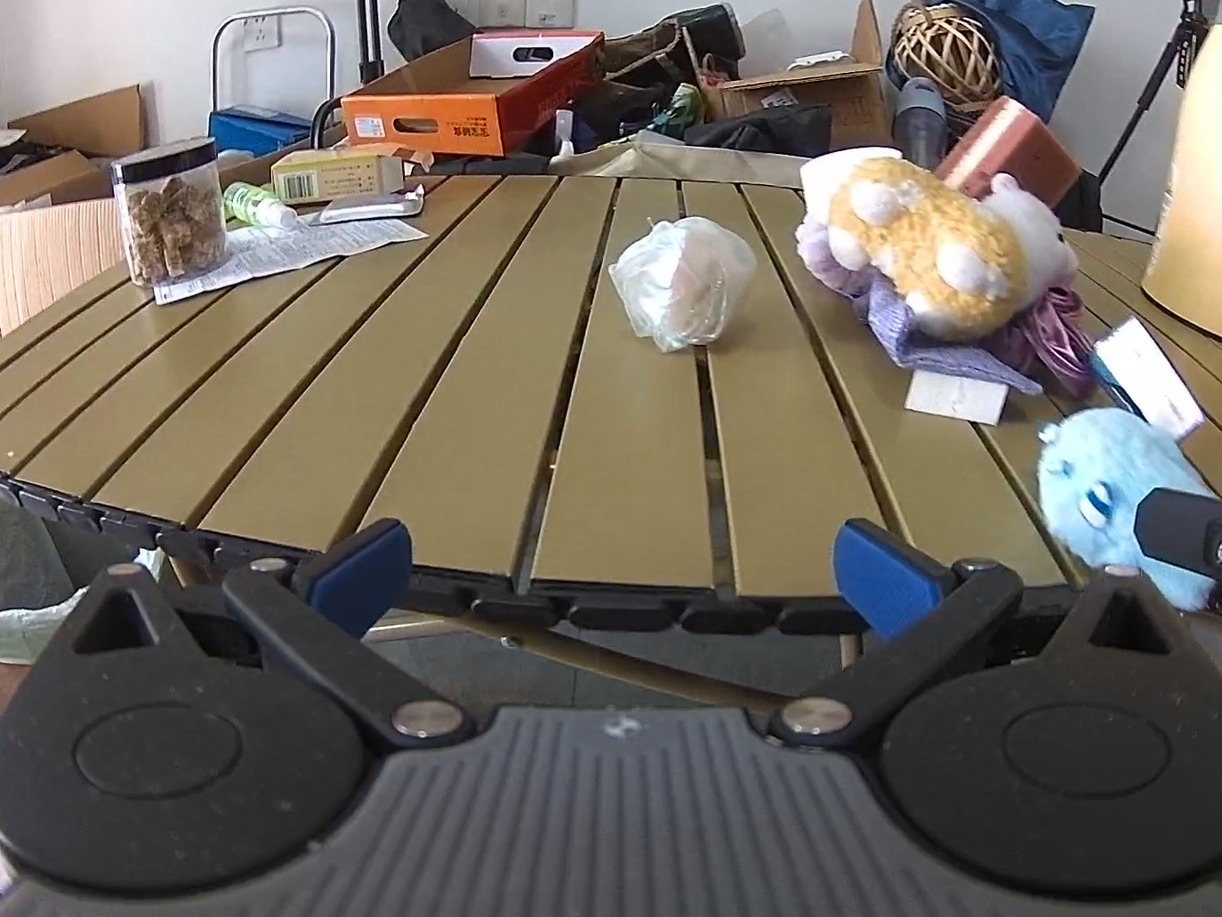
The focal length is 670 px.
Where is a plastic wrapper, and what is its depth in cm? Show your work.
Pixel: (685, 278)
Edges: (643, 336), (716, 224)
Size in pixels = sqrt((716 - 643)^2 + (336 - 224)^2) = 134 px
Physical size: about 6.4 cm
Distance from the camera = focal length * physical size / size in pixels = 670 * 6.4 / 134 = 32.0 cm
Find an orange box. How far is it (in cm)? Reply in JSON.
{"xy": [433, 106], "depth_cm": 69.2}
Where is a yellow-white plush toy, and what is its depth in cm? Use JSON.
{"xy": [967, 262], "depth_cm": 25.1}
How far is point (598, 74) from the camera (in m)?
0.90
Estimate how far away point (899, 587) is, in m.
0.11
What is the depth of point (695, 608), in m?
0.18
